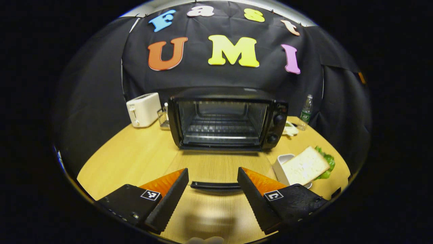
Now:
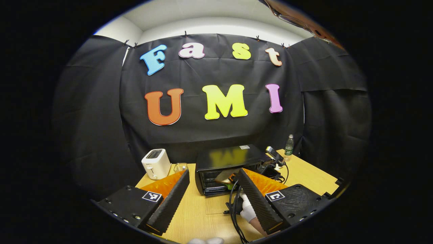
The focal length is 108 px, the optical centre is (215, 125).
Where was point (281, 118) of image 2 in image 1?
[298, 83]
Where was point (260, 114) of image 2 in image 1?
[274, 69]
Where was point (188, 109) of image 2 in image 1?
[191, 55]
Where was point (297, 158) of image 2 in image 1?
[312, 130]
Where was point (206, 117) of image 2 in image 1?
[210, 61]
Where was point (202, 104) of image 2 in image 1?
[206, 50]
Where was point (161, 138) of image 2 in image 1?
[157, 83]
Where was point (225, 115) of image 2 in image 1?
[232, 62]
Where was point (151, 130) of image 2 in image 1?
[149, 76]
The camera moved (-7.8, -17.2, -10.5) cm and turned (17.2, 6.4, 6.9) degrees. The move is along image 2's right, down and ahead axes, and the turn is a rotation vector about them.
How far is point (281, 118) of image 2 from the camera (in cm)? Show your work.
Match in image 1: (298, 83)
Lens distortion: too large to triangulate
Depth by eye: about 83.9 cm
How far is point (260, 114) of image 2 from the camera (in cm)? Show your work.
Match in image 1: (274, 69)
Lens distortion: too large to triangulate
Depth by eye: about 80.0 cm
